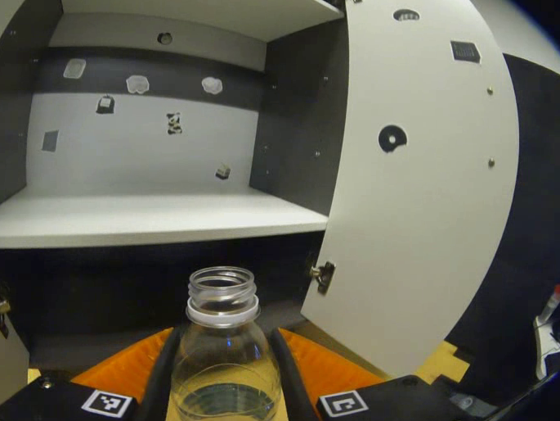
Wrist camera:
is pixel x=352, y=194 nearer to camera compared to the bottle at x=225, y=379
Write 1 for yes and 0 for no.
0
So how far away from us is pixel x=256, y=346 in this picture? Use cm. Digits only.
11.0
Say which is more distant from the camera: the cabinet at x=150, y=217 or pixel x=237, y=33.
pixel x=237, y=33
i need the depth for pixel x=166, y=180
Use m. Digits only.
0.490
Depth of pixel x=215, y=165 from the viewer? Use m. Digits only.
0.543
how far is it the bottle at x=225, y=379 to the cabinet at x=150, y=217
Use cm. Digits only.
22.7
